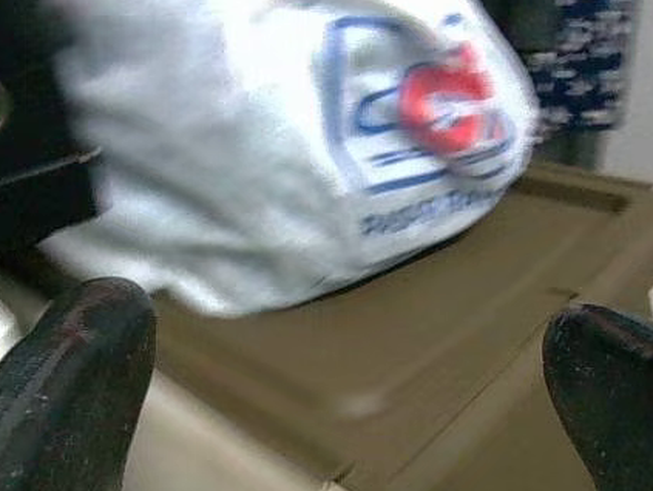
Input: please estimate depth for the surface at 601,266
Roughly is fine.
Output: 0.38 meters
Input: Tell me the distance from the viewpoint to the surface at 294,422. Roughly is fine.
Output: 0.26 meters
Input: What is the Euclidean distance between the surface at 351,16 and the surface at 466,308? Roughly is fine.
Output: 0.17 meters
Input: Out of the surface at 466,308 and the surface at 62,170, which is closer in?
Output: the surface at 62,170
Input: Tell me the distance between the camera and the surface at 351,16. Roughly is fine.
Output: 0.34 meters
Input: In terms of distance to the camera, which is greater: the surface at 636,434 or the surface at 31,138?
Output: the surface at 31,138
